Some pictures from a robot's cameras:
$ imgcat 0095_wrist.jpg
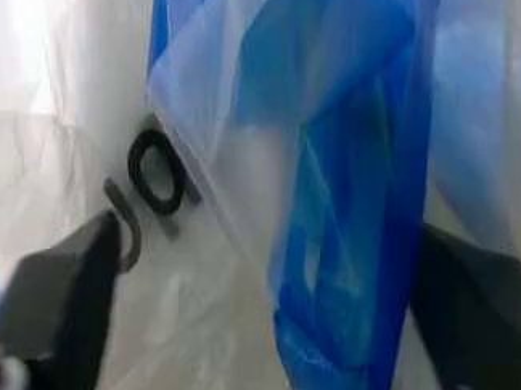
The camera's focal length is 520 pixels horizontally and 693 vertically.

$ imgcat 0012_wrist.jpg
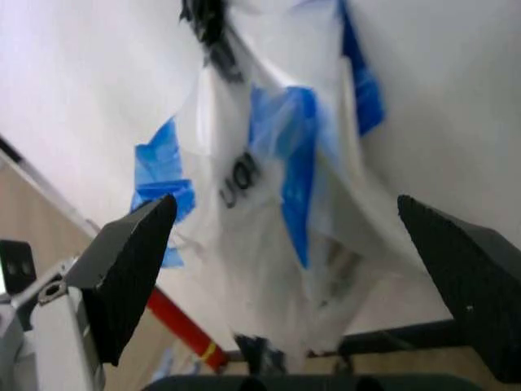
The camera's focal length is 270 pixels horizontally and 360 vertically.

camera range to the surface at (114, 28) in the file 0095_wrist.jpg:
22.3 cm
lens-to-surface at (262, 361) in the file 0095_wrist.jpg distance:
26.1 cm
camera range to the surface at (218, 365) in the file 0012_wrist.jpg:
105.0 cm
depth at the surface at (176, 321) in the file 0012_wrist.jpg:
100.6 cm
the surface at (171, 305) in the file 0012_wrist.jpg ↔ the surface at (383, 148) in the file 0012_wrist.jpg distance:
89.5 cm
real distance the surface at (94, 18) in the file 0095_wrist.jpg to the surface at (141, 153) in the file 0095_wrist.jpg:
4.8 cm
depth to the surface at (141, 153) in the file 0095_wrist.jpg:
23.2 cm
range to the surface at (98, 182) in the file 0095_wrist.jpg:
23.5 cm
